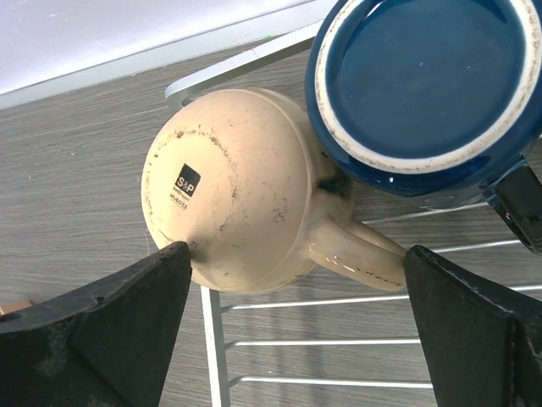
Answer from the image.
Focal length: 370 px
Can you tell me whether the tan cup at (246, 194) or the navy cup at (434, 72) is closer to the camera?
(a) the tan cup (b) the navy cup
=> b
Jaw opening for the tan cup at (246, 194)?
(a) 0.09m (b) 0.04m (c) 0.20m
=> a
